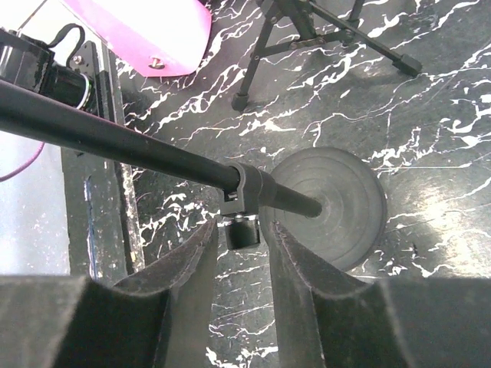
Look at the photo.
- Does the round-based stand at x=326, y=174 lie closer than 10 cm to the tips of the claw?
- No
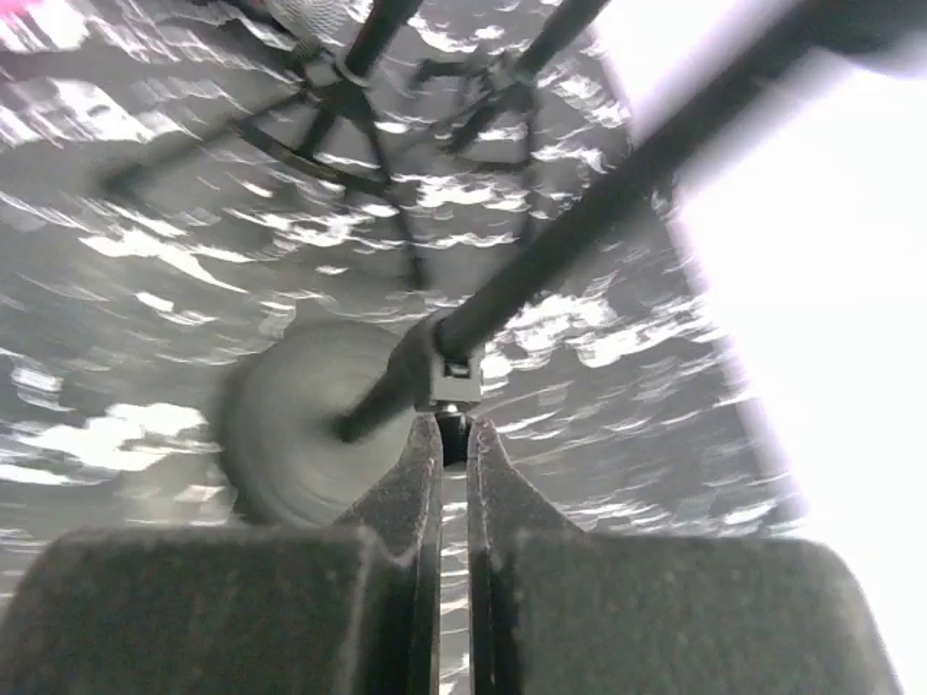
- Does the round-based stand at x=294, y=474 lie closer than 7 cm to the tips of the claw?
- No
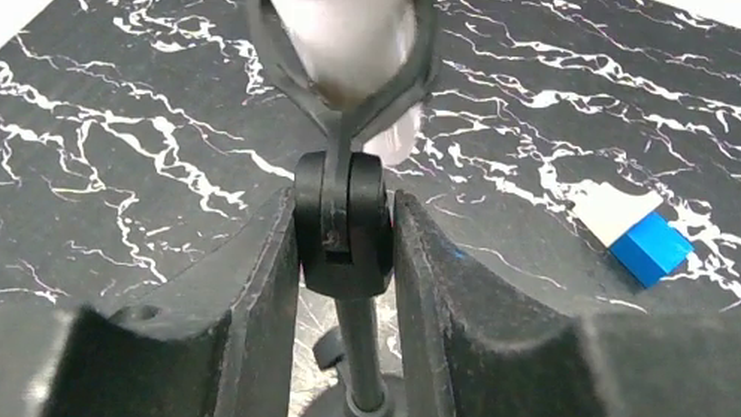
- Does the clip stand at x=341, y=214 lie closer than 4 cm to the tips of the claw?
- Yes
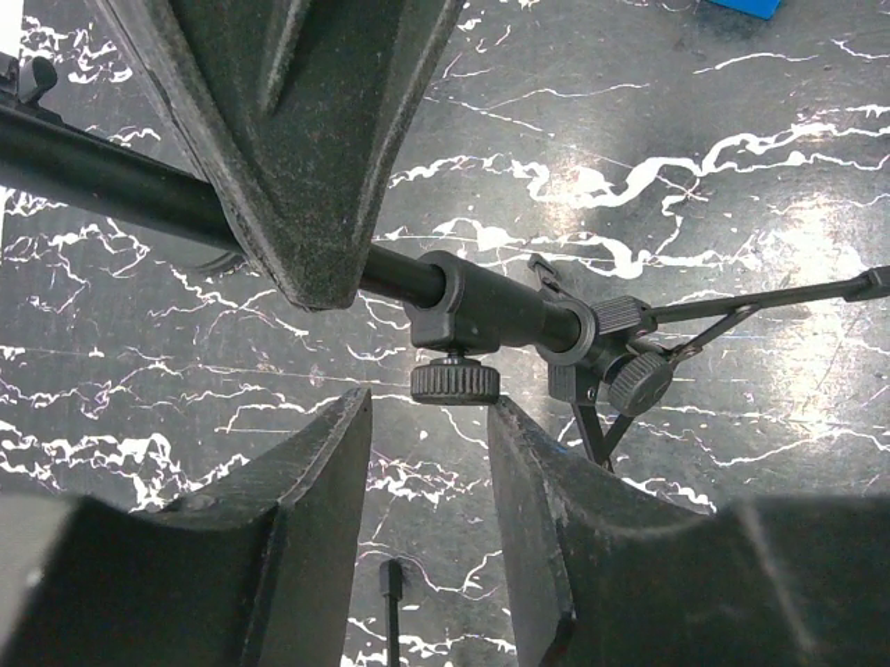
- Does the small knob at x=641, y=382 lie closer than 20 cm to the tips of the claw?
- Yes
